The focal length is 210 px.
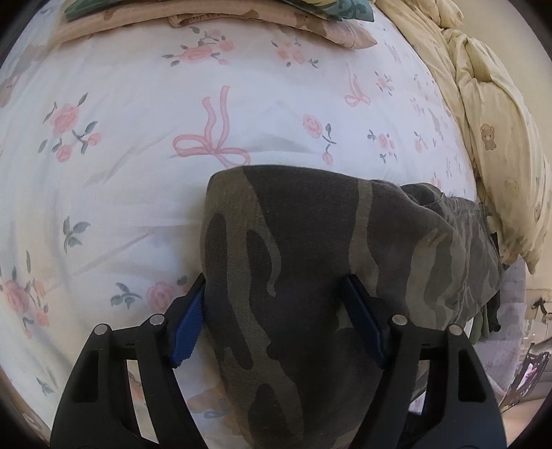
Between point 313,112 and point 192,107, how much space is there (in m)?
0.100

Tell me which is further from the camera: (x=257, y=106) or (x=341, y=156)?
(x=341, y=156)

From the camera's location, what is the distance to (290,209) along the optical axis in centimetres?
9.7

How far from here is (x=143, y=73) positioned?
95mm

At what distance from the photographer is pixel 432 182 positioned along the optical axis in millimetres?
261

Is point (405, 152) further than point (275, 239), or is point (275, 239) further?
point (405, 152)

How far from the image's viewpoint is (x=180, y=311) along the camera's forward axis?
7.9cm

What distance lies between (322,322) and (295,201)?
65mm

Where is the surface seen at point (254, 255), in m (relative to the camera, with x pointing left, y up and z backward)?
(0.010, -0.015, -0.096)

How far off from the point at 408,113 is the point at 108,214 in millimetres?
371

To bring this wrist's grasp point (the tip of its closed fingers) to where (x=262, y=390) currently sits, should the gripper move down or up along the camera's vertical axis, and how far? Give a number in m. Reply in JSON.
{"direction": "down", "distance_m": 0.059}

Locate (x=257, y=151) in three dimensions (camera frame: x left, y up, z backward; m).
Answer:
(0.013, 0.048, -0.136)

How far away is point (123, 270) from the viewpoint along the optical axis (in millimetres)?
89

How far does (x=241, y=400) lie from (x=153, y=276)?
3.53 inches

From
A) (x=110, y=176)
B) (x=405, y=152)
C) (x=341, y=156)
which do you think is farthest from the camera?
(x=405, y=152)

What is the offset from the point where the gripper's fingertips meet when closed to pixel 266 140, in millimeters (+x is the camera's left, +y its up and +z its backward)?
(7, 92, -10)

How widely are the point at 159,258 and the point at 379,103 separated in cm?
27.9

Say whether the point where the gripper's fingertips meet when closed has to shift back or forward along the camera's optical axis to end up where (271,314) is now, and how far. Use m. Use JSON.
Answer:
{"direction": "back", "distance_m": 0.035}

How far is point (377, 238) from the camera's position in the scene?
11.1cm

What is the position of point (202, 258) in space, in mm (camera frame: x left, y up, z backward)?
(39, -18, -104)

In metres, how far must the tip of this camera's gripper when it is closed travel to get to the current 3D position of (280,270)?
0.035

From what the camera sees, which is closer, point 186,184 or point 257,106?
point 186,184

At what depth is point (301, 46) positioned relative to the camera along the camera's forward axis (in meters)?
0.162

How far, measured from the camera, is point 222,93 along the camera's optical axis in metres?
0.125

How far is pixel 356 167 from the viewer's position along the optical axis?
18.0cm

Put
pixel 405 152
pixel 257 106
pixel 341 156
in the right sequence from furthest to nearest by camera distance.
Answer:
pixel 405 152 → pixel 341 156 → pixel 257 106

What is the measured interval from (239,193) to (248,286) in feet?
0.142
